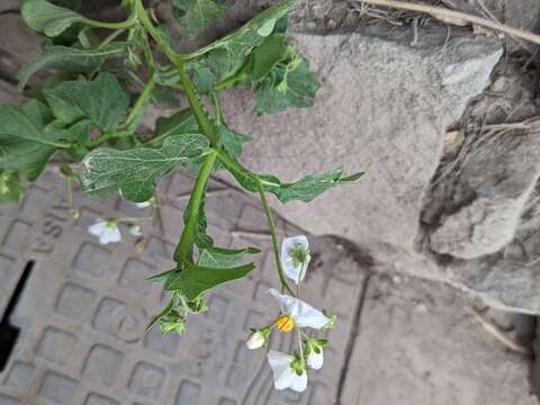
[request] Need the open bloom at 297,313's length.
[reply] 33 millimetres.
[request] Need the serrated leaf at 288,189's length.
[reply] 71 millimetres.
[request] how wide the cluster of flowers at 293,322 is?
[reply] 43 millimetres.
